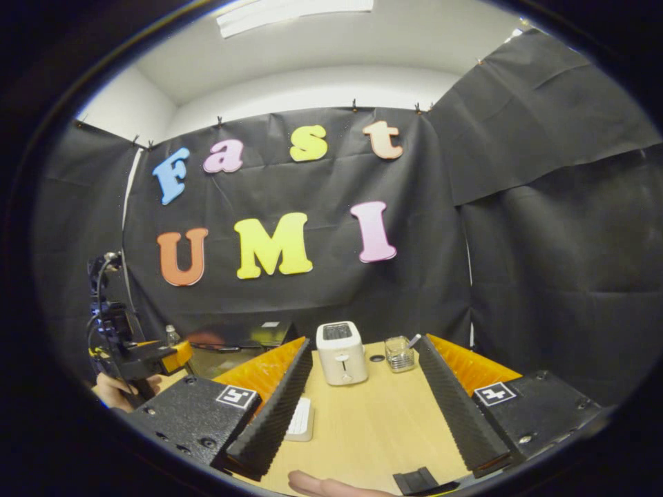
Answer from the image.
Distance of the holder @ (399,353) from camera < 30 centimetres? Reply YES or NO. NO
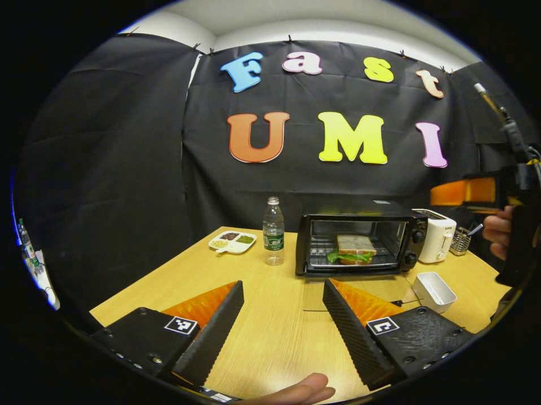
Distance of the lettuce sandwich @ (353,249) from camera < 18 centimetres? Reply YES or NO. NO
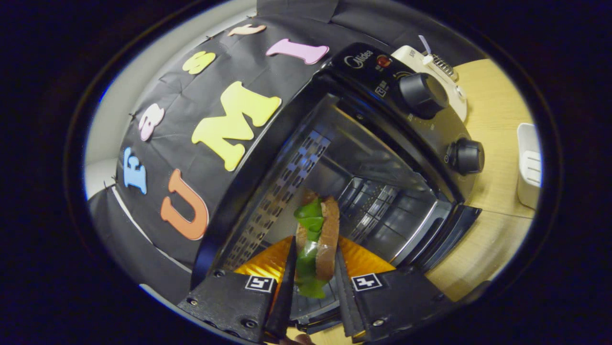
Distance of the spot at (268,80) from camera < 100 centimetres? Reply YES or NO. YES
